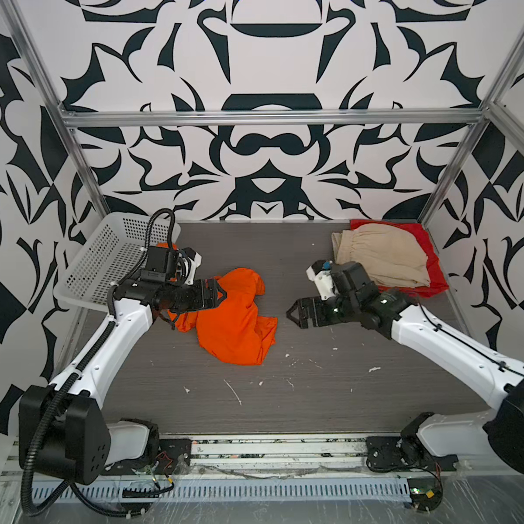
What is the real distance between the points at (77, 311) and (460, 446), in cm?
104.7
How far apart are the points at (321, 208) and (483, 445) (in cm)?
89.3
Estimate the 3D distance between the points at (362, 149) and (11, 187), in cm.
97.8
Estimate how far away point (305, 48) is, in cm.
83.2
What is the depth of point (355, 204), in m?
1.24
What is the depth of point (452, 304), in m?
1.06
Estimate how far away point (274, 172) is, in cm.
112.7
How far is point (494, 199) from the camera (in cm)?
93.1
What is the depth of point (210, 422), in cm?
81.4
